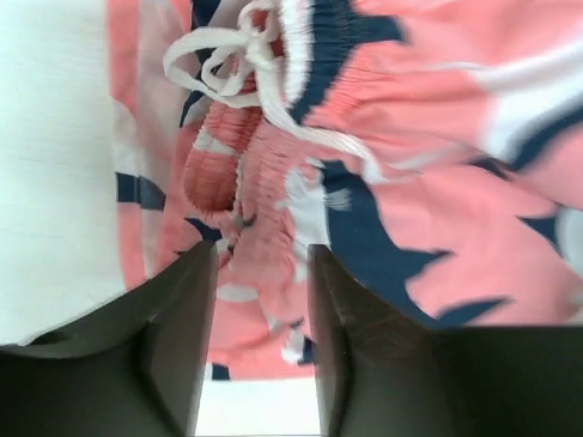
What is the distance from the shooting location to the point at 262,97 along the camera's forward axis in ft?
0.549

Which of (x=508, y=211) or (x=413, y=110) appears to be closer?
(x=413, y=110)

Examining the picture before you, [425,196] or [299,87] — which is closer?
[299,87]

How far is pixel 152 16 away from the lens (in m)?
0.187

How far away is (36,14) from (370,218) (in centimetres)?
16.6

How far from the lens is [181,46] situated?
6.83 inches

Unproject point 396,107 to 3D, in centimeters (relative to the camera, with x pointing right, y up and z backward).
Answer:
(3.7, 3.9, -16.4)

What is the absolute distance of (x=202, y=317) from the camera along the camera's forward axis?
131 mm

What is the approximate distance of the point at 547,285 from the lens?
0.864 feet

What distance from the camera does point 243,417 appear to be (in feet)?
1.165

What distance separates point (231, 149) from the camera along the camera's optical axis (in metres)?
0.207

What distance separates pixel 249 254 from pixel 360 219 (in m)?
0.055

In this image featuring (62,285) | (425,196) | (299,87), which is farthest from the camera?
(62,285)

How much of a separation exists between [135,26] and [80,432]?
0.172 m

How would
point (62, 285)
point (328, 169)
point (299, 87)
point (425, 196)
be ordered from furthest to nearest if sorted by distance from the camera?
point (62, 285)
point (425, 196)
point (328, 169)
point (299, 87)

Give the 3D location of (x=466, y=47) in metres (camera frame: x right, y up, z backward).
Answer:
(0.058, 0.057, -0.154)

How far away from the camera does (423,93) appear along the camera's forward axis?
0.534ft

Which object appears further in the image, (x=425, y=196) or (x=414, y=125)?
(x=425, y=196)

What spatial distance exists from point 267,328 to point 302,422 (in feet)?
0.494

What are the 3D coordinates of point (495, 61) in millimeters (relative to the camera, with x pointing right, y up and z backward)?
(67, 52, -154)

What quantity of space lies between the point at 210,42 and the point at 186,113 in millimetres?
46

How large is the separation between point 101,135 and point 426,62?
0.145 metres

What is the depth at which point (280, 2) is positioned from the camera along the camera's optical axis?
0.495 feet
